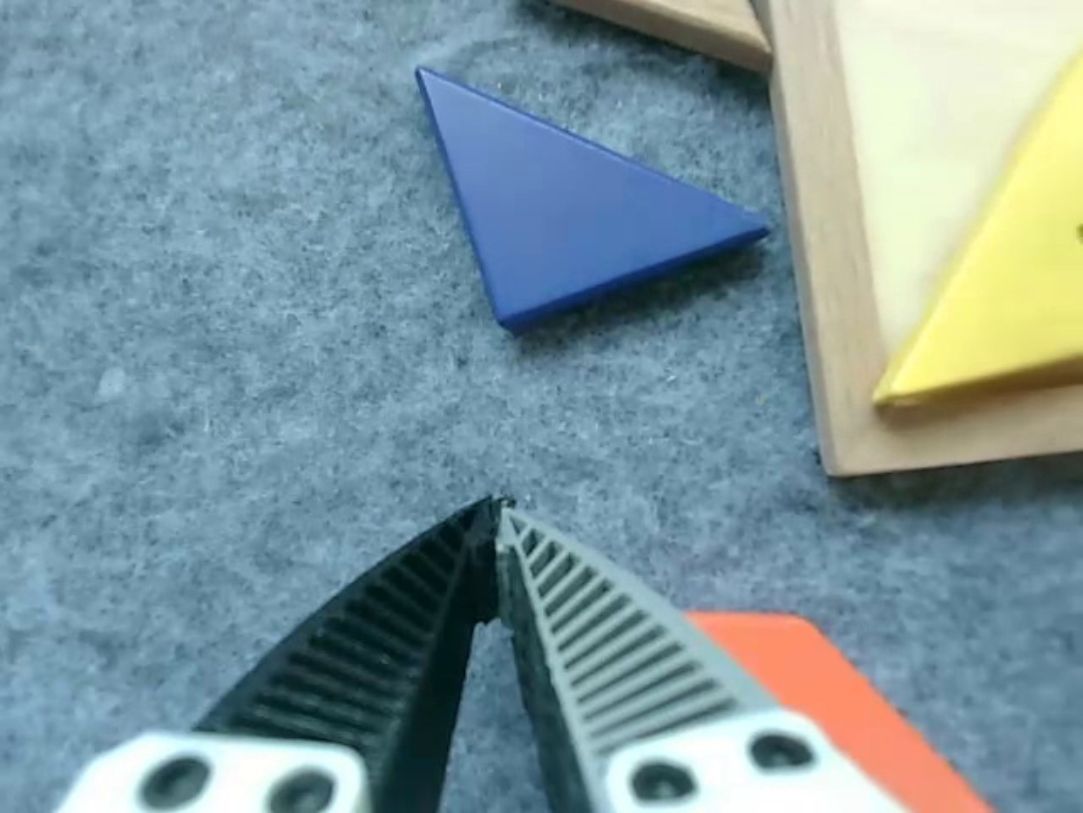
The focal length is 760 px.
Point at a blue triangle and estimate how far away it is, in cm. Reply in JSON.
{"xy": [567, 210], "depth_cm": 12.5}
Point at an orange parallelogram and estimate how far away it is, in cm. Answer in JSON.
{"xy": [846, 713], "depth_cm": 11.4}
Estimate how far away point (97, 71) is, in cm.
14.7
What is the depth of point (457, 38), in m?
0.138
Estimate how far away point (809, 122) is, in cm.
12.2
